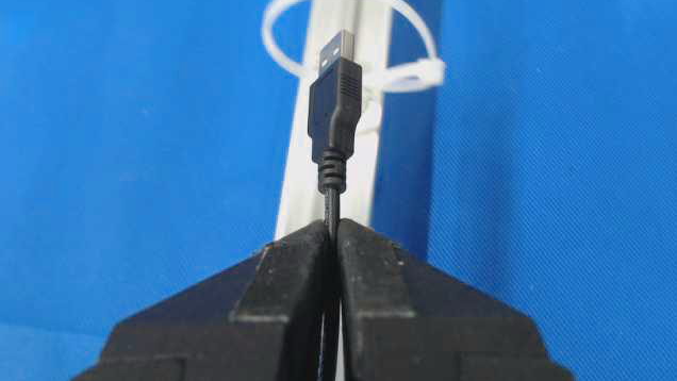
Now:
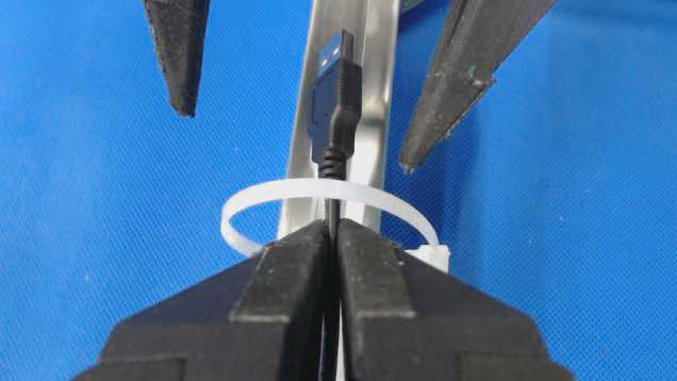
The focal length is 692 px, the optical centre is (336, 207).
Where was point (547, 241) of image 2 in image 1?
[525, 87]
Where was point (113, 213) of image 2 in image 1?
[163, 63]
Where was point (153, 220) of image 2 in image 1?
[197, 69]
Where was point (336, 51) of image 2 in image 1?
moved
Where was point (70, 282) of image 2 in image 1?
[130, 115]
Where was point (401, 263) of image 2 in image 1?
on the gripper
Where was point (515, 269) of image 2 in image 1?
[498, 108]
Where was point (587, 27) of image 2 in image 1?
out of view
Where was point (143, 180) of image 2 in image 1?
[187, 39]
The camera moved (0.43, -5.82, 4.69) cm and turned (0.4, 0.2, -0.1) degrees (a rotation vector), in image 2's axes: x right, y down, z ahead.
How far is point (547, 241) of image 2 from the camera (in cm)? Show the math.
In image 1: (525, 87)
Lens distortion: small
Without the rotation = (525, 87) rotated by (-0.4, -0.2, 0.1) degrees = (522, 92)
Parallax in y = 92 - 241 = -149 px
Pixels from centre = 92 - 207 = -115 px
Depth = (focal length * move down - pixels from centre * move ahead) / parallax = (692 * (-5.82) - (-115) * 4.69) / (-149) = (-4027.44 - (-539.35)) / (-149) = -3488.09 / (-149) = 23.4 cm
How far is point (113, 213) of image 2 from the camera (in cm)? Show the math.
In image 1: (163, 63)
Lens distortion: small
Without the rotation = (163, 63) rotated by (-0.4, -0.2, 0.1) degrees = (161, 68)
Parallax in y = 68 - 213 = -145 px
Pixels from centre = 68 - 207 = -139 px
Depth = (focal length * move down - pixels from centre * move ahead) / parallax = (692 * (-5.82) - (-139) * 4.69) / (-145) = (-4027.44 - (-651.91)) / (-145) = -3375.53 / (-145) = 23.3 cm
